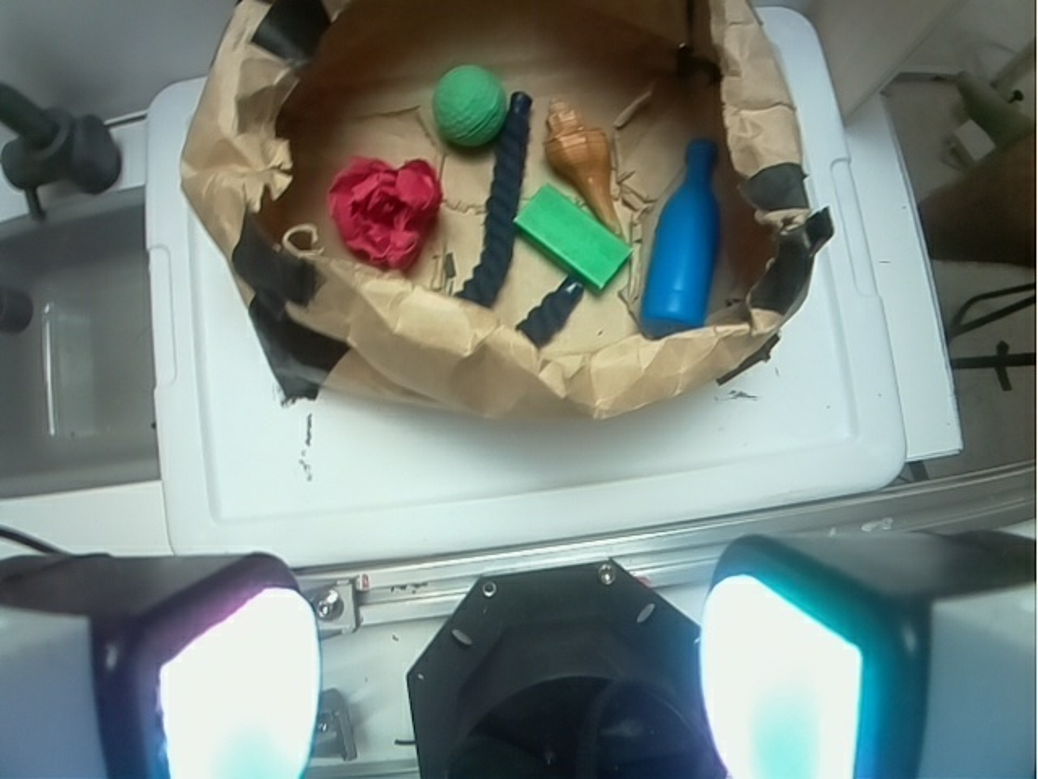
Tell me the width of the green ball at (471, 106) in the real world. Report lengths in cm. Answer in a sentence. The physical width of the green ball at (471, 106) comes out to 4.0 cm.
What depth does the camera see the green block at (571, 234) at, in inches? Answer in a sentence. In camera coordinates, the green block at (571, 234) has a depth of 11.4 in.
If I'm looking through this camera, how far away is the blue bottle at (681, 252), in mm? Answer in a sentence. In camera coordinates, the blue bottle at (681, 252) has a depth of 275 mm.
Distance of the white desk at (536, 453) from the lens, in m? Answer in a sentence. The white desk at (536, 453) has a depth from the camera of 0.297 m.
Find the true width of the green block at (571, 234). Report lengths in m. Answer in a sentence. The width across the green block at (571, 234) works out to 0.032 m.
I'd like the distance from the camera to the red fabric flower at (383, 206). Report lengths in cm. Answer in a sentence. The red fabric flower at (383, 206) has a depth from the camera of 27.0 cm.
